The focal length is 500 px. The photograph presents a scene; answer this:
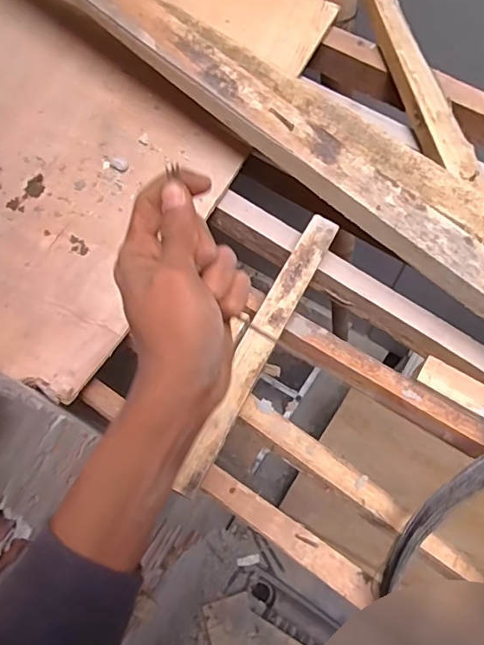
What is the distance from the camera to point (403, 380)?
0.593 metres

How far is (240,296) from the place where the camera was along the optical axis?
0.925ft

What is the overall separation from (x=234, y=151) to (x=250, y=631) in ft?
5.583

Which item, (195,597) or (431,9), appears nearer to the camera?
(431,9)

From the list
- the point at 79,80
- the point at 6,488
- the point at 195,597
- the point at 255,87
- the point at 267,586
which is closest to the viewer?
the point at 6,488

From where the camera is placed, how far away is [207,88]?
0.627m

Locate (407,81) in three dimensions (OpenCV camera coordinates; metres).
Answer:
(0.234, -0.336, 0.726)

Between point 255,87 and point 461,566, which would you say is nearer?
point 461,566

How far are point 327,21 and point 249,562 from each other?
5.730ft

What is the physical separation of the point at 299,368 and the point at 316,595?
1.026 m

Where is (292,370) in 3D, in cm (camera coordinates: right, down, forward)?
(25.4, 24.6, 248.8)

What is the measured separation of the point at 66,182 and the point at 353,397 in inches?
58.69

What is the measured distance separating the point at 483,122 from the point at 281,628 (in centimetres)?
181.7

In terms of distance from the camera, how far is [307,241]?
0.609 metres

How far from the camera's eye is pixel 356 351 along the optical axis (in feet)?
2.029

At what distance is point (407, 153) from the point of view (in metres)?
0.621

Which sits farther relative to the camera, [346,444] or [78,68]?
[346,444]

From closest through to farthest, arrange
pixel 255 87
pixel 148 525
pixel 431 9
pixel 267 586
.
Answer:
1. pixel 148 525
2. pixel 255 87
3. pixel 431 9
4. pixel 267 586

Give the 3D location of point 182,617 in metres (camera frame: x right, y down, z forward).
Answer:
(-0.212, 1.058, 1.724)

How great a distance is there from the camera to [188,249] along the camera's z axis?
0.859ft

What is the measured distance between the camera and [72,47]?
2.576 ft

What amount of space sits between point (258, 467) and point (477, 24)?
187.3 centimetres

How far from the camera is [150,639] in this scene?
1681mm
